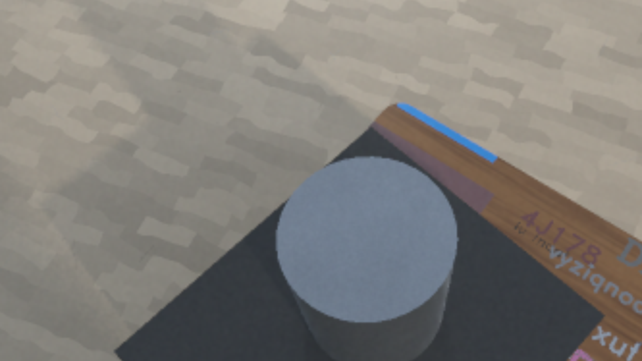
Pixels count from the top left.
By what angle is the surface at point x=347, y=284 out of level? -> roughly 0°
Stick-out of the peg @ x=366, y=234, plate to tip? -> roughly 6.3 cm
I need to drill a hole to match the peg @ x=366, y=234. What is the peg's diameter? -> roughly 5.3 cm
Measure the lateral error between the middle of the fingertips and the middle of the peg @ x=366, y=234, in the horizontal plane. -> roughly 4.7 cm
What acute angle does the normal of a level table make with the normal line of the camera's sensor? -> roughly 30°
